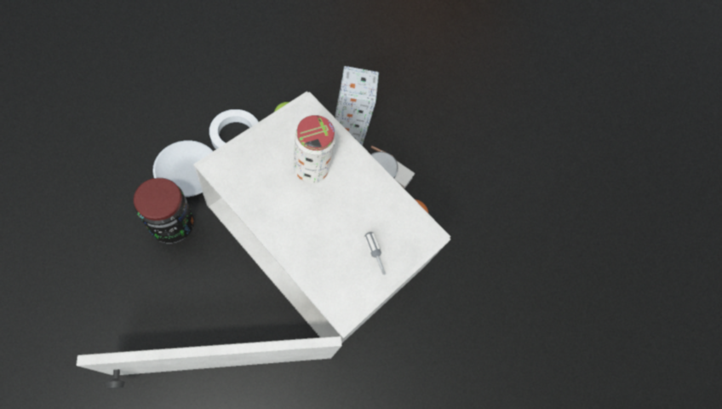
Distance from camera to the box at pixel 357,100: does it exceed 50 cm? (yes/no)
yes
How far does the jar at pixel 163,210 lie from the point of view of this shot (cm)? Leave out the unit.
86
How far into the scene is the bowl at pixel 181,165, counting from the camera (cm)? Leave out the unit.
104
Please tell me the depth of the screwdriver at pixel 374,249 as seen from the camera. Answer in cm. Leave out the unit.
82
